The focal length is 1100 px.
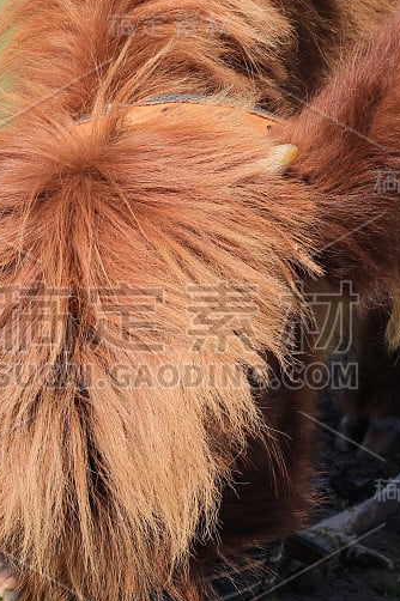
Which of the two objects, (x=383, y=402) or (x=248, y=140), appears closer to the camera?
(x=248, y=140)

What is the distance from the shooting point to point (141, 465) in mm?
2003

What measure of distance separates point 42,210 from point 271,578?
38.7 inches

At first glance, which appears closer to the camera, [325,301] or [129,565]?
[129,565]

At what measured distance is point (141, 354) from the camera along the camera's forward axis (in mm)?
2000

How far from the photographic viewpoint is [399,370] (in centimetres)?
534

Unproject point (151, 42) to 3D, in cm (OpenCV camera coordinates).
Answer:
(-11, -61, 262)

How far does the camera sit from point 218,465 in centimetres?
213

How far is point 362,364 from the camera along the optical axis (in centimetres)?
528

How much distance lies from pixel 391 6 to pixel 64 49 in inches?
44.0

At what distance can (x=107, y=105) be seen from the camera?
241 centimetres

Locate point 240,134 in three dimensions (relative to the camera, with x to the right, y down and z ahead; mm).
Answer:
(84, -347, 2328)

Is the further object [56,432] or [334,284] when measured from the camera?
[334,284]

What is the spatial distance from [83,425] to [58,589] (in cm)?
39

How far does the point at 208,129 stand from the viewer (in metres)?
2.33

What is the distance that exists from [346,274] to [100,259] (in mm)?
620

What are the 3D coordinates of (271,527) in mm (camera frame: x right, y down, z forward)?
(155, 493, 2391)

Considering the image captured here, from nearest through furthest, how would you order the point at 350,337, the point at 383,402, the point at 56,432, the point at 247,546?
1. the point at 56,432
2. the point at 247,546
3. the point at 350,337
4. the point at 383,402

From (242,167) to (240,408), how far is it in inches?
19.4

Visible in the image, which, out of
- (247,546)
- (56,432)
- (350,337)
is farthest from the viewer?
(350,337)

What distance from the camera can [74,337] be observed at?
2.01 m

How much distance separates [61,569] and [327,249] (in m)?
0.86

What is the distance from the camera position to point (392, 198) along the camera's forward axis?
7.78 ft
